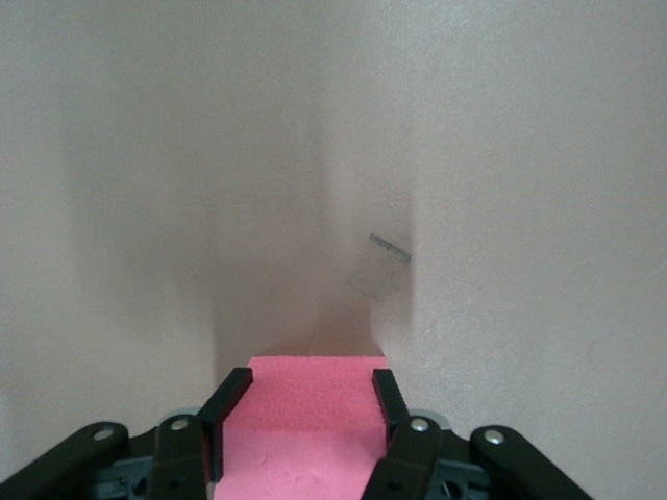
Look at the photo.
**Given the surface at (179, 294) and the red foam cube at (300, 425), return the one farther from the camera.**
surface at (179, 294)

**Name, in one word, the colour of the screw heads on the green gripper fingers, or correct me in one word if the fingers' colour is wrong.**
Black

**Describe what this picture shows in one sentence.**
A black robotic gripper holds a pink, foam-like block above a plain, pale surface with a small dark smudge on it.

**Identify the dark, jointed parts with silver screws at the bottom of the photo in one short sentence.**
They are the fingers of a gripper.

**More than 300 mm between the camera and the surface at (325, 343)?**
no

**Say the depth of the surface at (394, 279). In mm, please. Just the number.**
173

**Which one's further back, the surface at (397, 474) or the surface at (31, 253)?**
surface at (31, 253)

